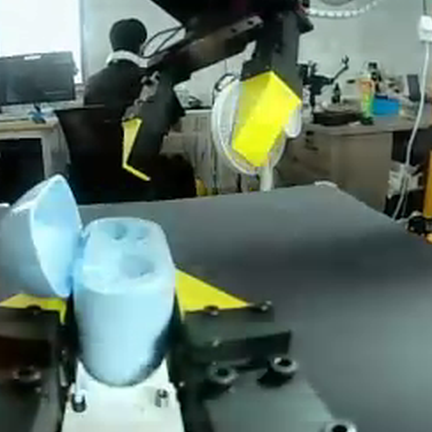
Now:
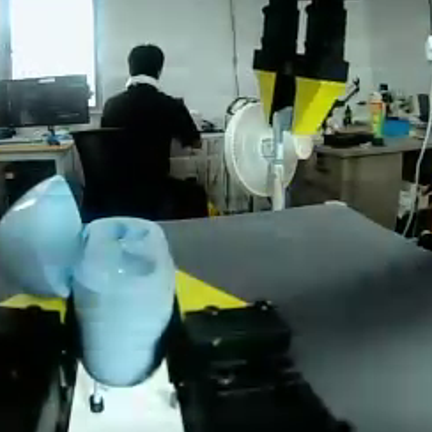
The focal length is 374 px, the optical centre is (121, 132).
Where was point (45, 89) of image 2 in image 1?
[30, 66]
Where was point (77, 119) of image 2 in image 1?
[62, 96]
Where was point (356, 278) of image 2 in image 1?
[348, 266]
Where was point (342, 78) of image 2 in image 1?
moved
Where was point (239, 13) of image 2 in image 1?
out of view
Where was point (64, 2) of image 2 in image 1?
out of view
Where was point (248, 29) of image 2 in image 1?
hidden
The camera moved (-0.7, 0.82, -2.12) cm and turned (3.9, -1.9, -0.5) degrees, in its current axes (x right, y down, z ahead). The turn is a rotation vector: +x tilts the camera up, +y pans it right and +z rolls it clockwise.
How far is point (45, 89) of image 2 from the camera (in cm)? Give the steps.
In image 1: (30, 66)
Lens distortion: small
With the camera's turn undone = (30, 66) rotated by (-3.9, 1.9, 0.5) degrees = (44, 92)
Disparity in y = 92 - 89 = 3 px, too small to triangulate
Estimated depth ~ 256.2 cm
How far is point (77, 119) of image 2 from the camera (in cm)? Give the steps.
In image 1: (62, 96)
Lens distortion: small
With the camera's turn undone = (62, 96) rotated by (-3.9, 1.9, 0.5) degrees = (75, 121)
Disparity in x = 75 - 77 = -2 px, too small to triangulate
Estimated depth ~ 256.2 cm
